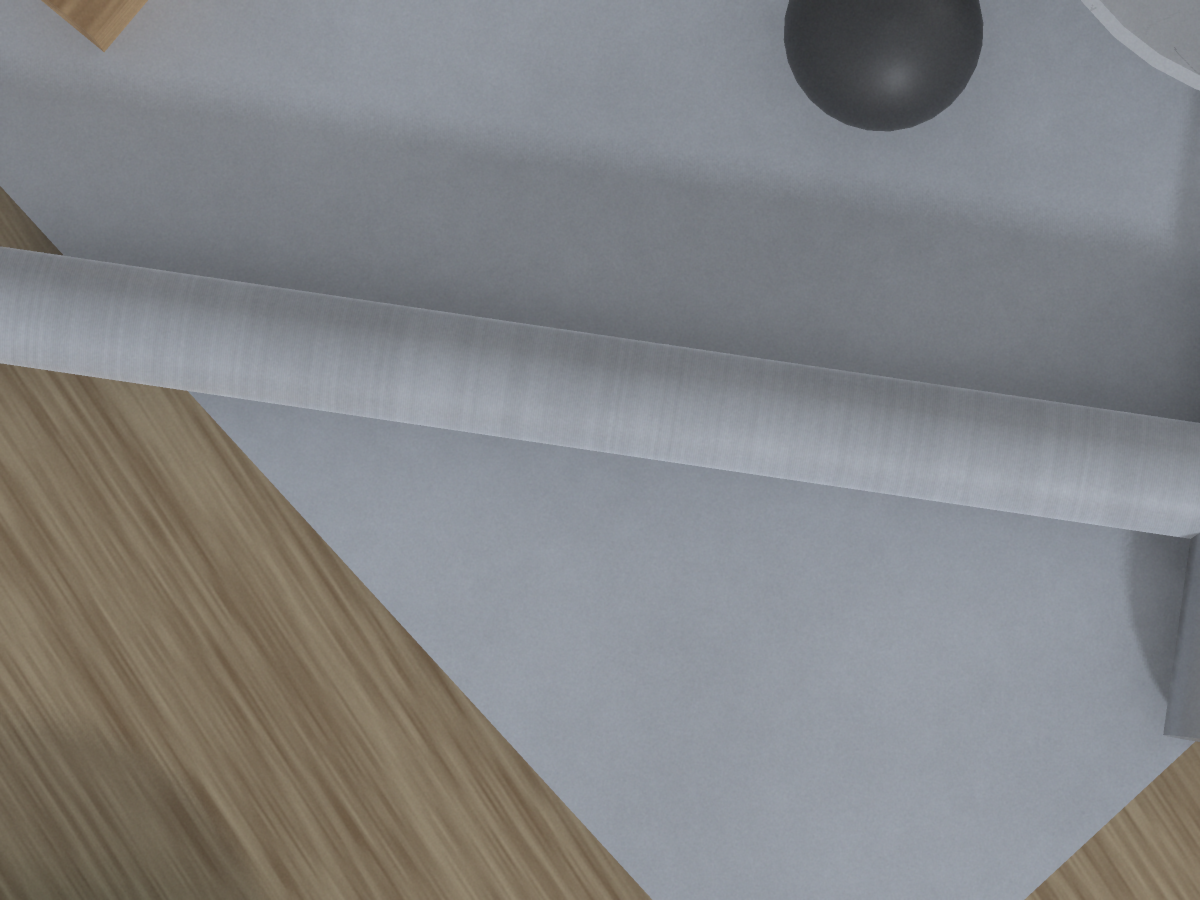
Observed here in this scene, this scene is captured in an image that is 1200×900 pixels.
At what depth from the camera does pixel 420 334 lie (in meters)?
1.036

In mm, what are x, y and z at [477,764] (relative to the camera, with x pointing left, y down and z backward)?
(27, 68, -1056)

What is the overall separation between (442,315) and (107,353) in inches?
2.83

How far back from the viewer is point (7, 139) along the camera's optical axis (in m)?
1.063

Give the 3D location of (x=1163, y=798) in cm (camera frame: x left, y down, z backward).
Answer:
(-12.2, 7.6, -105.5)

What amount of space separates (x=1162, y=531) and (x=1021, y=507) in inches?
1.22

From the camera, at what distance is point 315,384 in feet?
3.400

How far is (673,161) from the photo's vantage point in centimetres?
106.3

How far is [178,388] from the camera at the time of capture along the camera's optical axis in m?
1.046

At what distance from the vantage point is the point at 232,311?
3.399 feet

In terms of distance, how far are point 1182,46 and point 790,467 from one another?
0.405ft

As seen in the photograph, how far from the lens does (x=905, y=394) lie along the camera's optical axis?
1037 mm

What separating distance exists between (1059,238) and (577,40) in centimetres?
11.4

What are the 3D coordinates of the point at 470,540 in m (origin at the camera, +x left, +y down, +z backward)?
(0.028, 0.020, -1.057)

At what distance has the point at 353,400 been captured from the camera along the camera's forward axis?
1039 mm

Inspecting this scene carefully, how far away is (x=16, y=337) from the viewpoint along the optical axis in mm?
1037

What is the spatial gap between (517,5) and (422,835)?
183 millimetres
